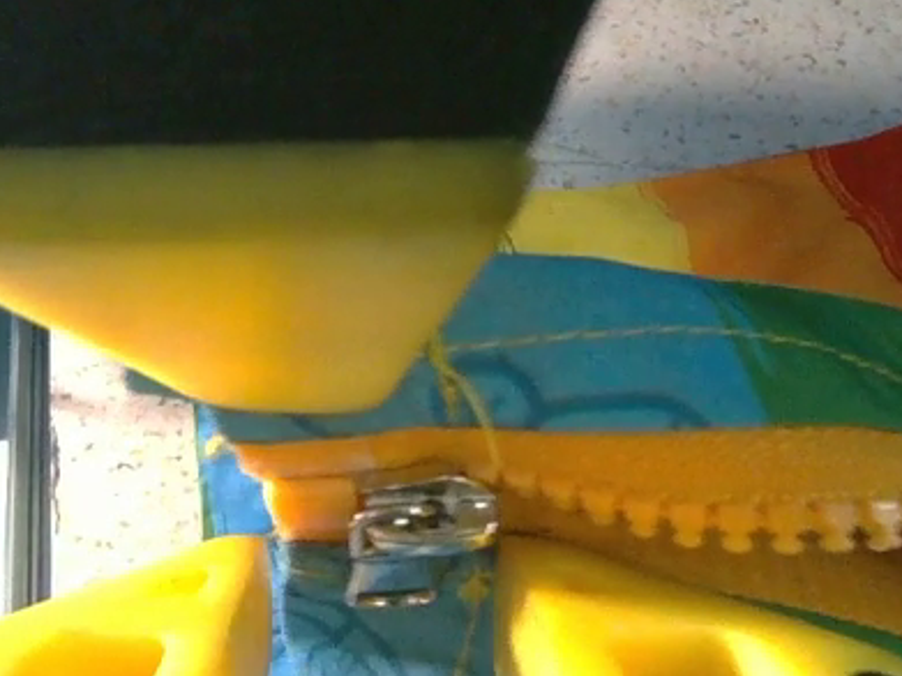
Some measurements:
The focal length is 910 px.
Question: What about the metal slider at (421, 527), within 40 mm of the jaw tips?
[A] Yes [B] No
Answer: A

